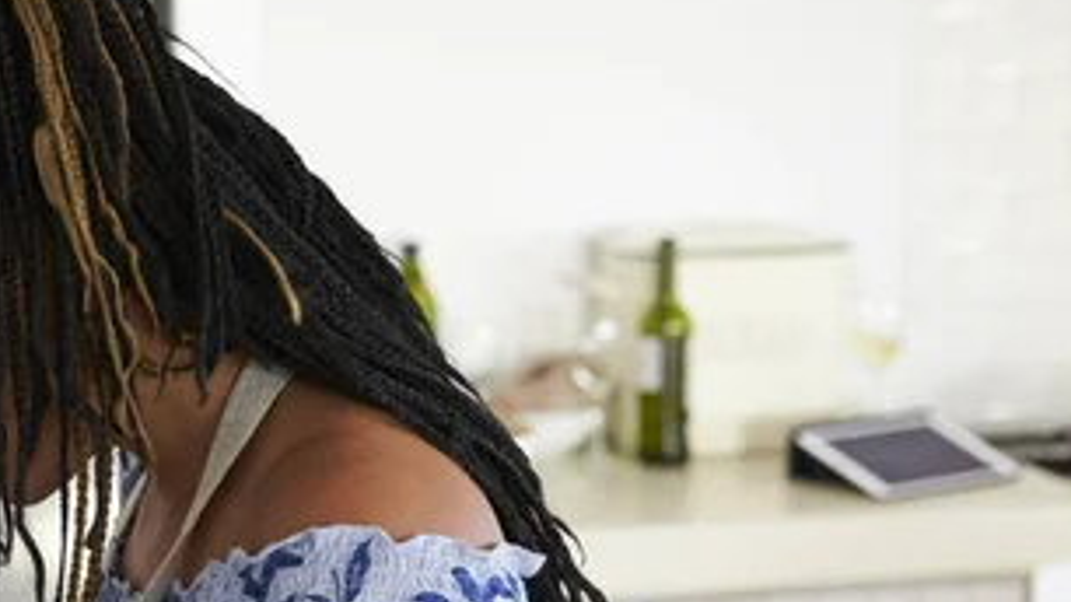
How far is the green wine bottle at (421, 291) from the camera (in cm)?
393.9
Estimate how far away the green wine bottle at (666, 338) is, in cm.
397.3
